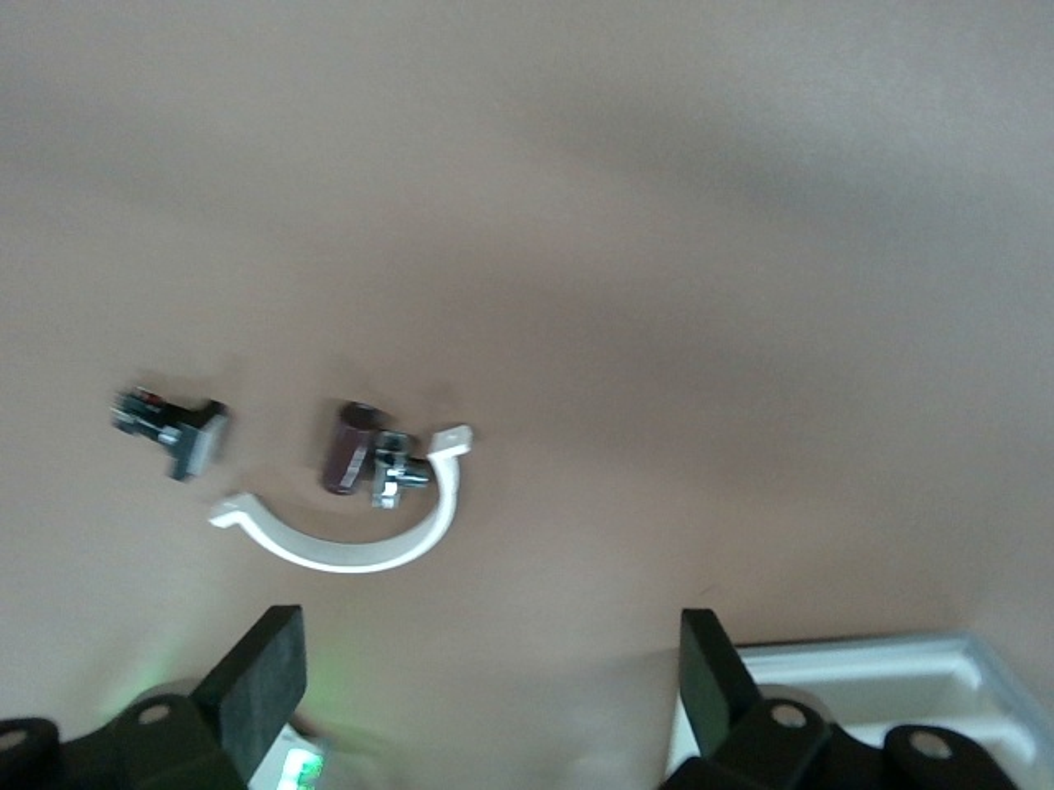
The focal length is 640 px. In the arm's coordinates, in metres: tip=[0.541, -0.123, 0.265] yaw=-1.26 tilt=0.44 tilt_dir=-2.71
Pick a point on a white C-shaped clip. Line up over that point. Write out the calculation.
White C-shaped clip: pixel (313, 552)
Spot straight below the gripper: (488, 287)
Offset right in the picture ~ -0.146 m
Offset up in the picture ~ -0.209 m
Picture right, in the arm's axes = (cos(yaw), sin(yaw)) = (cos(-1.26), sin(-1.26)) = (0.306, -0.952)
Picture up, in the arm's axes = (-sin(yaw), cos(yaw)) = (0.952, 0.306)
Move = offset right * picture right + offset up * picture up = -0.146 * (0.306, -0.952) + (-0.209) * (0.952, 0.306) = (-0.244, 0.075) m
New position = tip + move = (0.541, -0.123) + (-0.244, 0.075) = (0.297, -0.048) m
Distance to move = sqrt((-0.244)**2 + 0.075**2) = 0.255 m
Lined up already (within 0.02 m)? 0.255 >= 0.02, so no
